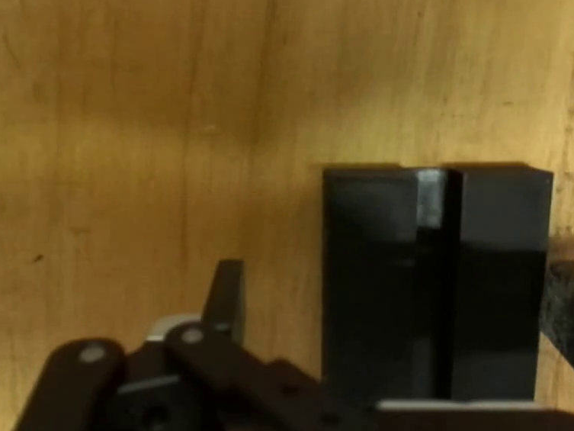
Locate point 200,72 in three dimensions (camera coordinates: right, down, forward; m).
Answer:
(-0.025, -0.041, 0.159)

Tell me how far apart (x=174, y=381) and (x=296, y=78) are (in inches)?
3.59

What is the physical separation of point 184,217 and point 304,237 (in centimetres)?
3.7

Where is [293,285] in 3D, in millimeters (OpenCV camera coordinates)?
(2, 22, 175)

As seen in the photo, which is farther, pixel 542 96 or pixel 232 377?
pixel 542 96

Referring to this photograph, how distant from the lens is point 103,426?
9.6cm

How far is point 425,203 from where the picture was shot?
160 millimetres

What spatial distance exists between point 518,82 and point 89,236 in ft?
0.444

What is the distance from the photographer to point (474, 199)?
153mm

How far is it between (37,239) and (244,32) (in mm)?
87

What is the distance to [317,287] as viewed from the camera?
0.175 m

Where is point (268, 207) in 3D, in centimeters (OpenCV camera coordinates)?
(-0.6, -0.2, 16.9)

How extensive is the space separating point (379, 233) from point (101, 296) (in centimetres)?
8.7

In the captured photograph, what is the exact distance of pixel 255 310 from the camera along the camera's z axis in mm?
176

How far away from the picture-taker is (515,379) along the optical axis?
0.164 m

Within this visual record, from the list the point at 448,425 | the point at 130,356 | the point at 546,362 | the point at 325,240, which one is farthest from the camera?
the point at 546,362

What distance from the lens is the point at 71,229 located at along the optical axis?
0.168 meters

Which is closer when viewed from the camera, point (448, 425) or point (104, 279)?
point (448, 425)

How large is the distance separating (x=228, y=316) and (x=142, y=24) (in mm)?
87

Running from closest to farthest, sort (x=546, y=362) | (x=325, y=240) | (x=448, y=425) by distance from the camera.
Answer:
(x=448, y=425) < (x=325, y=240) < (x=546, y=362)

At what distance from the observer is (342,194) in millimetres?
152

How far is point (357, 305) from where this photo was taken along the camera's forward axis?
15.9cm

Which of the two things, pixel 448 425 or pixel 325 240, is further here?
pixel 325 240
